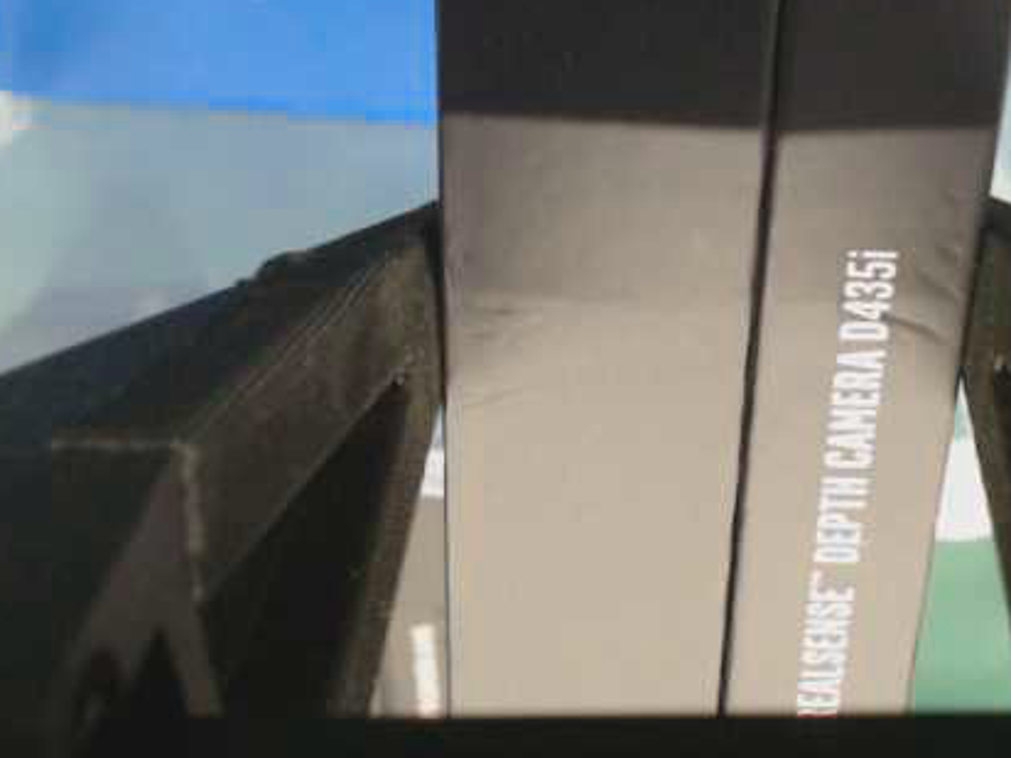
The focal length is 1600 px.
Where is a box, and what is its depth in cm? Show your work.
Position in the image: (754, 148)
Endpoints: (442, 148), (995, 148)
Size in pixels = 995 - 442 = 553 px
Actual size: about 5.0 cm
Distance = focal length * actual size / size in pixels = 1600 * 5.0 / 553 = 14.5 cm
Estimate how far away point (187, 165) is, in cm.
44.8
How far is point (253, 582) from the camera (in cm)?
12.3
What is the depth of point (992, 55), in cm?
14.2
